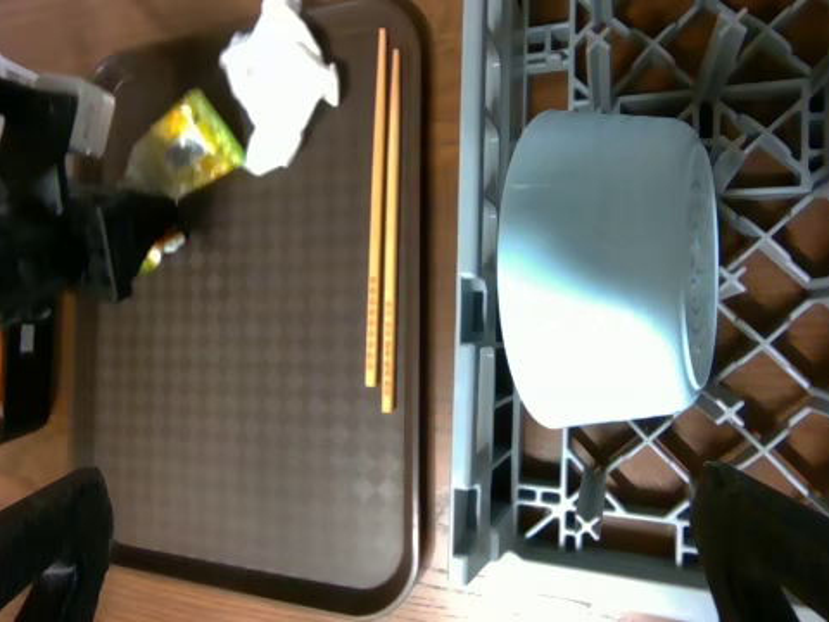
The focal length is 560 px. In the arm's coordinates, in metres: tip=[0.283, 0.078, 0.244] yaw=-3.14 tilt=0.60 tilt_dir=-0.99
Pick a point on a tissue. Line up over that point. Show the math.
Tissue: pixel (280, 75)
Spot straight below the gripper: (558, 394)
Offset right in the image ≈ -0.182 m
Offset up in the image ≈ 0.213 m
Image right, in the arm's axes = (cos(yaw), sin(yaw)) = (cos(-3.14), sin(-3.14)) = (-1.000, -0.002)
Image up, in the arm's axes = (-sin(yaw), cos(yaw)) = (0.002, -1.000)
Move = offset right · image right + offset up · image up = -0.182 · (-1.000, -0.002) + 0.213 · (0.002, -1.000) = (0.182, -0.213) m
New position = tip + move = (0.283, 0.078) + (0.182, -0.213) = (0.465, -0.135) m
Length of the move = √(0.182² + (-0.213)²) = 0.280 m
Lined up before the move (within 0.02 m)? 0.280 ≥ 0.02, so no
